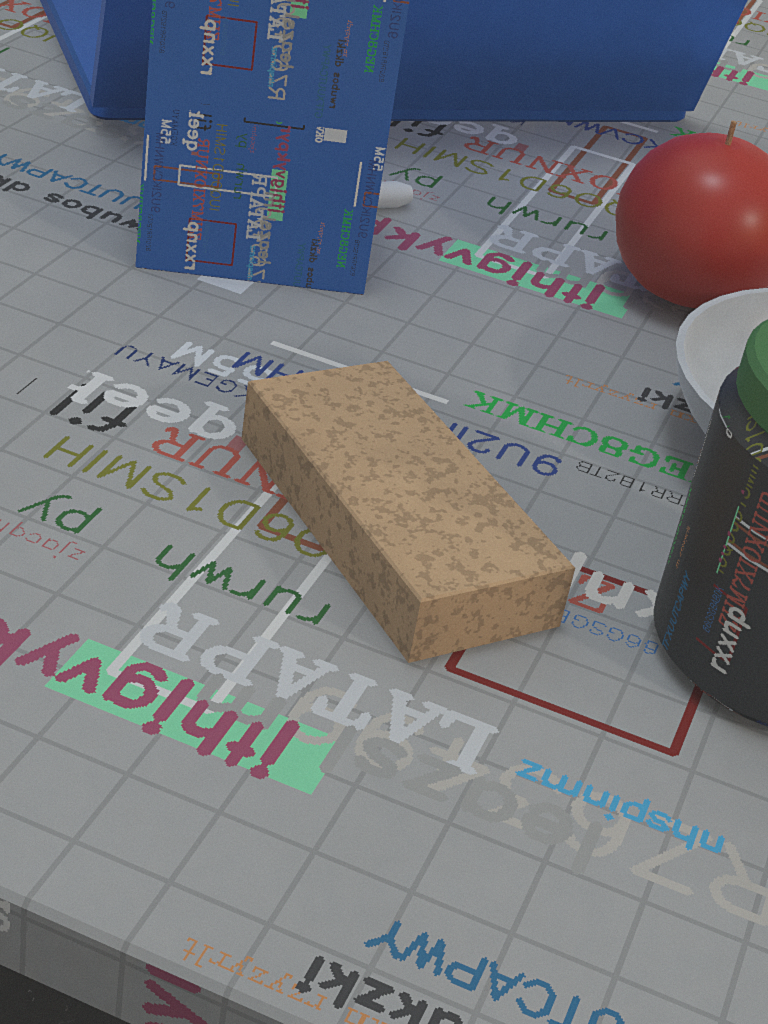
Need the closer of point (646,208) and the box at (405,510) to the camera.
The box at (405,510)
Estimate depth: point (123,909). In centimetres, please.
42.8 cm
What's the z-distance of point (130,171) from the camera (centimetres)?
77.5 cm
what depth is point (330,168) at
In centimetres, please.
67.6 cm
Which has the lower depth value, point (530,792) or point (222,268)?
Point (530,792)
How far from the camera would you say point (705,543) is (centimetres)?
50.7 cm
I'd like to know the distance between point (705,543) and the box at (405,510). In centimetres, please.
9.8 cm
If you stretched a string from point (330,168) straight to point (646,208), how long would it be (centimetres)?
13.7 cm
